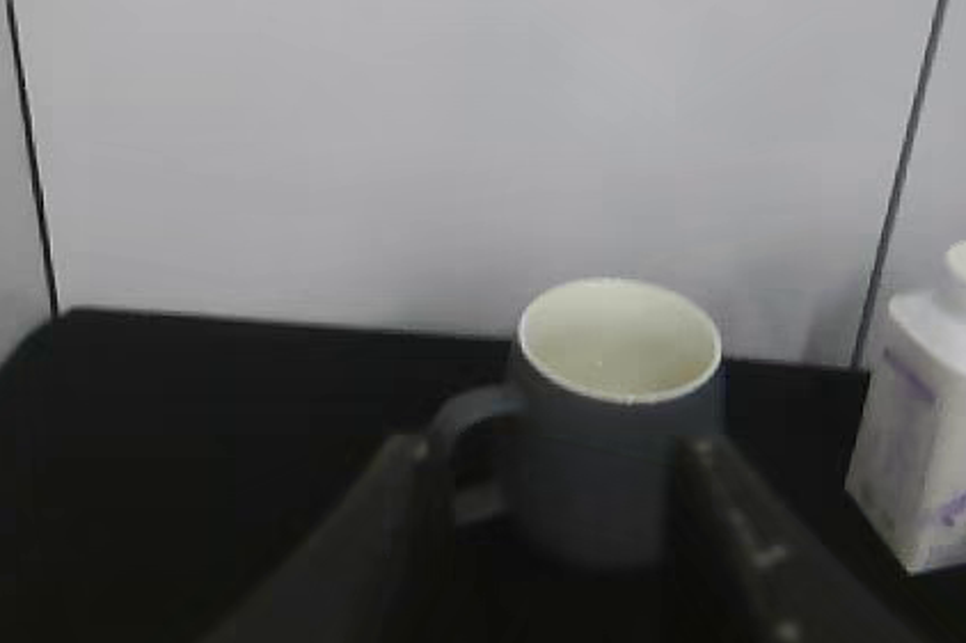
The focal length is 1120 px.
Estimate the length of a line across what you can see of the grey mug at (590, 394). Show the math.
True size ~ 11.1 cm
Endpoints: (523, 536), (644, 281)
Size in the image = sqrt((644 - 523)**2 + (536 - 281)**2) = 282 px
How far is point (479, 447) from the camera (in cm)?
45.0
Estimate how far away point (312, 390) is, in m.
0.510
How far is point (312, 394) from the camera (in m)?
0.506
